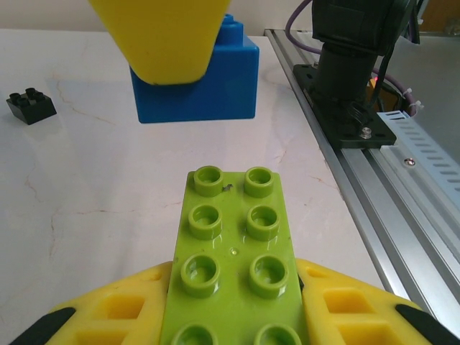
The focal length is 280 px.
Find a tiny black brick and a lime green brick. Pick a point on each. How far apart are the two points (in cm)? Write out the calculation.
Tiny black brick: at (30, 106), depth ~ 28.8 cm
Lime green brick: at (231, 237), depth ~ 7.6 cm
Gap across the image ~ 22.3 cm
Depth gap = 28.8 - 7.6 = 21.2 cm
Total distance = sqrt(gap across the image**2 + depth gap**2) = sqrt(22.3**2 + 21.2**2) = 30.8 cm
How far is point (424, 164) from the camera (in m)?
0.274
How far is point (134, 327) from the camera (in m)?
0.056
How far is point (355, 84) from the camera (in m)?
0.317
